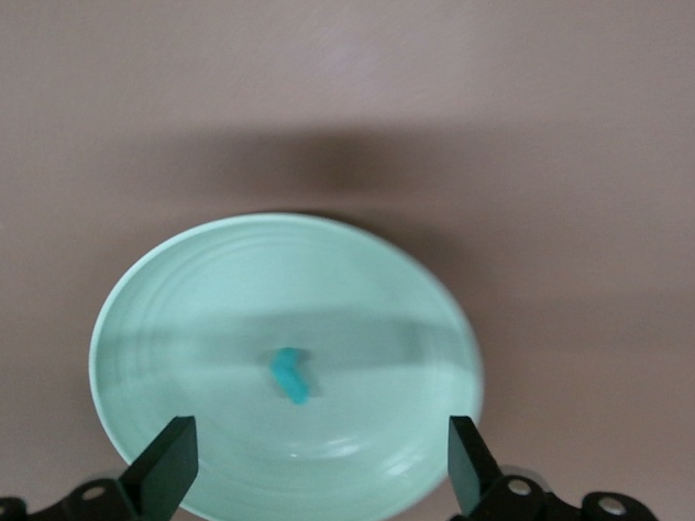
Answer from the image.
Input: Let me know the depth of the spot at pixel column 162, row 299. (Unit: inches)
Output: The spot at pixel column 162, row 299 is at a depth of 8 inches.
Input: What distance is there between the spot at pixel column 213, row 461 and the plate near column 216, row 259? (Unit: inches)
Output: The Euclidean distance from the spot at pixel column 213, row 461 to the plate near column 216, row 259 measures 5 inches.
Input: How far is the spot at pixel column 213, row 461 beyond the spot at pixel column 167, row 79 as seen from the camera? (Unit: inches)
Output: Depth-wise, the spot at pixel column 213, row 461 exceeds the spot at pixel column 167, row 79 by 2 inches.
